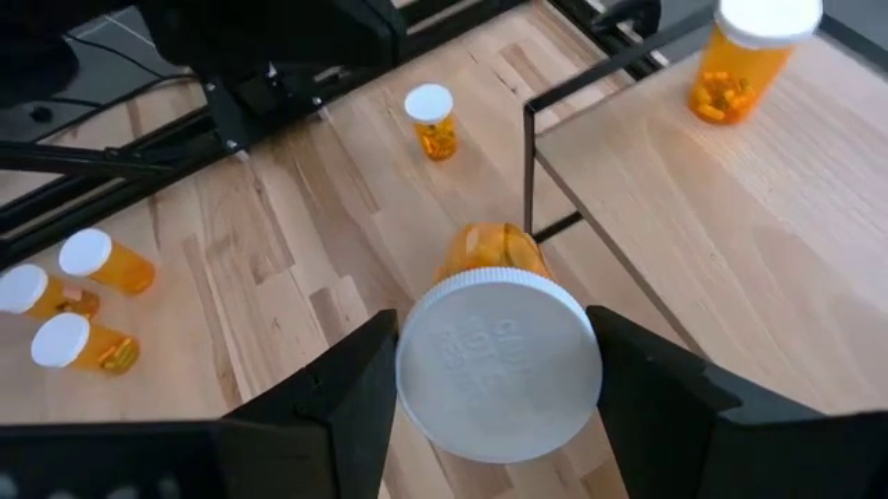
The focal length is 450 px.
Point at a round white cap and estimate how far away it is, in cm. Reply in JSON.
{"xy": [430, 99], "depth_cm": 42.6}
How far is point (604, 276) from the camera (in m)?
0.393
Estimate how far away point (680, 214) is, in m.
0.249
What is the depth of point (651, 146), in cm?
26.9
